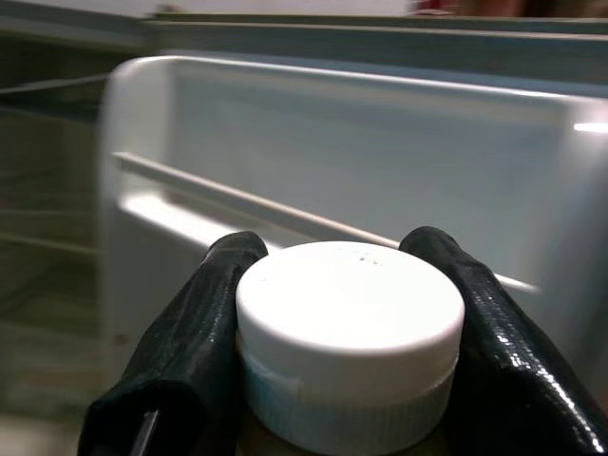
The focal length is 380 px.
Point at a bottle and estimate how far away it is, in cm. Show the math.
Pixel: (351, 332)
Endpoints: (238, 348), (458, 348)
Size in pixels = 458 − 238 = 220 px
True size ≈ 3.5 cm
Depth = focal length × true size / size in pixels = 380 × 3.5 / 220 = 6.0 cm
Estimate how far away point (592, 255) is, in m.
0.18
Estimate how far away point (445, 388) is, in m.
0.06
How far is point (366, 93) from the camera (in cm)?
28.0
